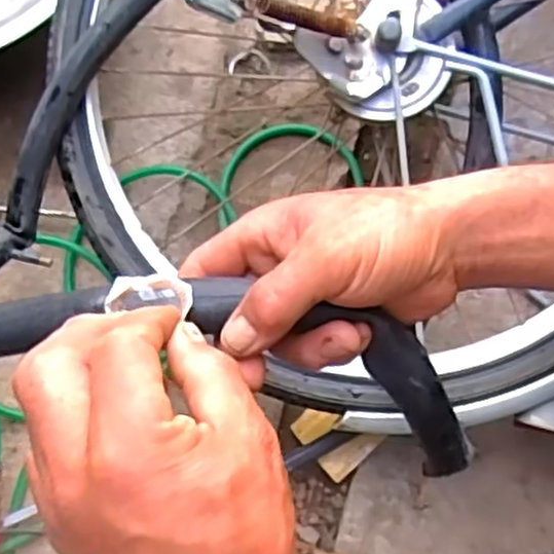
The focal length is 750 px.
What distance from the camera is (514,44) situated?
0.742 m

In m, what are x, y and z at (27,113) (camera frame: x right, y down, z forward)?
(-0.247, -0.162, 0.739)

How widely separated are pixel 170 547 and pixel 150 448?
33mm

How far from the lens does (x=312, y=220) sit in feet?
1.090

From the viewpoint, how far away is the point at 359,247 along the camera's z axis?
1.028 feet

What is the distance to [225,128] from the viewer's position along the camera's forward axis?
0.740m

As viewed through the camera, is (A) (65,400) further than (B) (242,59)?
No

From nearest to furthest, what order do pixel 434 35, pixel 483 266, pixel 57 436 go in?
1. pixel 57 436
2. pixel 483 266
3. pixel 434 35

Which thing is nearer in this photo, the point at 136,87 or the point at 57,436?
the point at 57,436

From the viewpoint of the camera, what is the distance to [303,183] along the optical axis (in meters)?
0.721

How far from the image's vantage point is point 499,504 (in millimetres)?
636

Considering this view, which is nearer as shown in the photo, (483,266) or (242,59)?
(483,266)

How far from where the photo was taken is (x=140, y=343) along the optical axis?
0.278 metres

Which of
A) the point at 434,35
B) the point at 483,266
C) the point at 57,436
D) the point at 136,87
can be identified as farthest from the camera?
the point at 136,87

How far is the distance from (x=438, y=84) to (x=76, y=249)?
344 mm

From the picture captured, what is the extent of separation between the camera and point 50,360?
28.5 centimetres

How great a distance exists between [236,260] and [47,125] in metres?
0.312

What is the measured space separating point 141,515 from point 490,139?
419 mm

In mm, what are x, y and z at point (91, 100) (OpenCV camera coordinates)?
(-154, -148, 621)

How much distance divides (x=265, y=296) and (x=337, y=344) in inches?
1.67

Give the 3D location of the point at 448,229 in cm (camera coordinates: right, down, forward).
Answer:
(7.7, -2.1, 33.1)

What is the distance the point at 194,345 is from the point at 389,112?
0.325 m

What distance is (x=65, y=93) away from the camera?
1.959 ft
